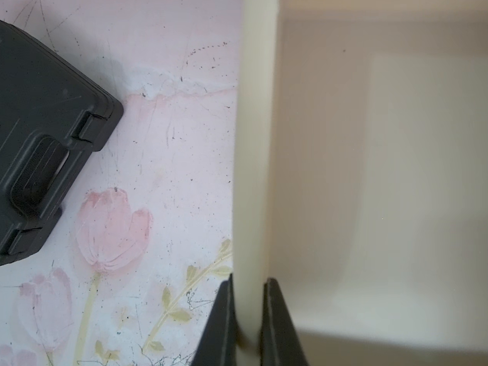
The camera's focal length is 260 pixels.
Question: Which way should I jog the tool to line it up with the black case at [21, 119], left or right?
Answer: Left

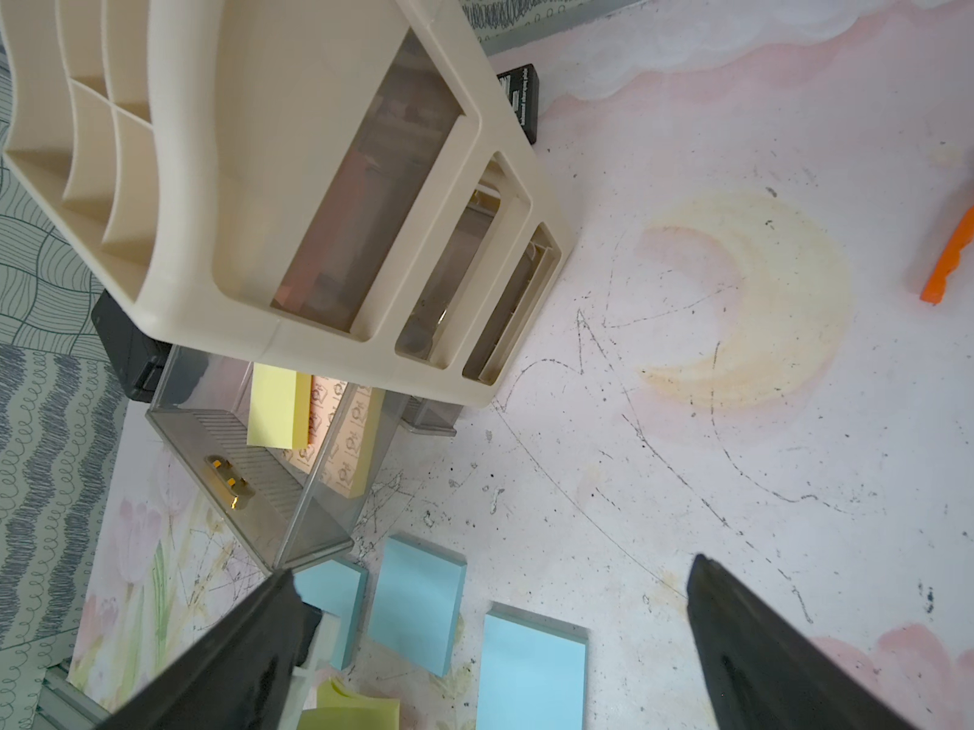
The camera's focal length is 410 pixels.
Question: Which way should I jog the tool to line it up with the small black box at [518, 82], left or right?
Answer: Right

